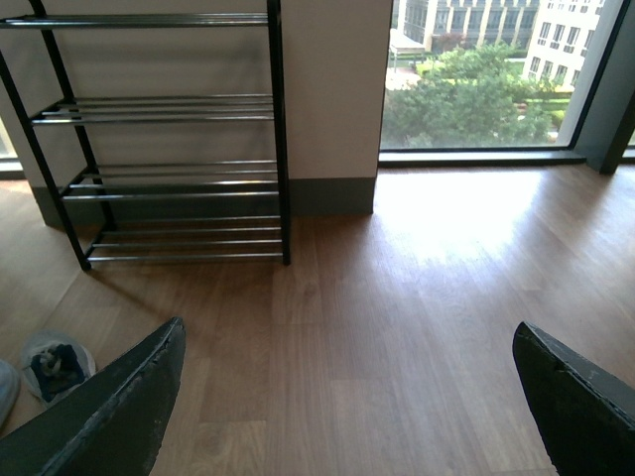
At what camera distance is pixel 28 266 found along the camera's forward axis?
96.7 cm

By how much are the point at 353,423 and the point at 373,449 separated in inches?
1.93

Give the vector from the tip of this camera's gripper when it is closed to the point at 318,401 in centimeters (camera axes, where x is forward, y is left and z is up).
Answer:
(55.5, 0.6, -24.1)

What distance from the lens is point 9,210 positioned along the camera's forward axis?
4.002ft

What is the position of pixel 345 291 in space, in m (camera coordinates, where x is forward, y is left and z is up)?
(0.883, -0.062, -0.108)

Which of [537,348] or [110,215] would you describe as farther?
[110,215]

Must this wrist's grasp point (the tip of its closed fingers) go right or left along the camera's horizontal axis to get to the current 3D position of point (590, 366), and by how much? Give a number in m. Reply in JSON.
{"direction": "right", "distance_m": 0.048}

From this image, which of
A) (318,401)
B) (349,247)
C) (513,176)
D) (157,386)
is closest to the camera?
(157,386)

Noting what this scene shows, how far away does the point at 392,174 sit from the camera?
1435 mm

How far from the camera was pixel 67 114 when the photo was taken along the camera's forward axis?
838mm

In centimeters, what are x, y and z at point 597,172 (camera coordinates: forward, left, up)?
(143.6, -102.8, 26.0)

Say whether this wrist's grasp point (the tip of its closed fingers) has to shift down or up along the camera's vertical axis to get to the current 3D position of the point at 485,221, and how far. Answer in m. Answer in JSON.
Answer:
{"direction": "up", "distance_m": 0.084}

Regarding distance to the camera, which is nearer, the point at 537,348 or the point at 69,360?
the point at 537,348

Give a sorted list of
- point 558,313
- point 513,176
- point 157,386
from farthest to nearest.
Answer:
point 513,176, point 558,313, point 157,386

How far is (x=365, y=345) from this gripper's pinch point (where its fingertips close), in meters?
0.681

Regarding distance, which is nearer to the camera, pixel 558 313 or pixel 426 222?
pixel 558 313

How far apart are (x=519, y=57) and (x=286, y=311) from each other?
1.235 meters

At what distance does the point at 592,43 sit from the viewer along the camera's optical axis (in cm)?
134.1

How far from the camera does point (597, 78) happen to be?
1.364 meters

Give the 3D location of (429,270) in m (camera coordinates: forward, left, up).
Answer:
(0.951, -0.268, -0.066)

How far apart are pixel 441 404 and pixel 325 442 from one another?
0.202 m

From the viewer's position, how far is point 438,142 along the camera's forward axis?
1.509 metres

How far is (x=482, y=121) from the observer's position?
4.885ft

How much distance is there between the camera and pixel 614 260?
3.213ft

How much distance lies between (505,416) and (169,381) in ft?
2.245

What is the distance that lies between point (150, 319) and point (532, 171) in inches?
54.18

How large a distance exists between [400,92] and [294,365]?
43.70 inches
